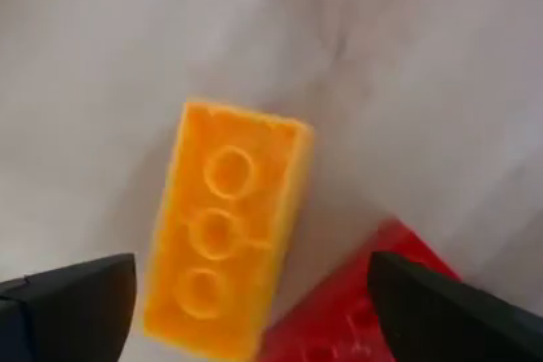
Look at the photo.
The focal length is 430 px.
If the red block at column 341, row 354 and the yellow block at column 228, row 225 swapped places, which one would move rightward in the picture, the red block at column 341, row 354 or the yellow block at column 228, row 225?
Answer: the yellow block
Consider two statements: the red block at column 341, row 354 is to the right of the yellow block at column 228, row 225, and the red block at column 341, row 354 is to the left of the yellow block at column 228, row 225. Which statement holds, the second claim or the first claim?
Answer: the first claim
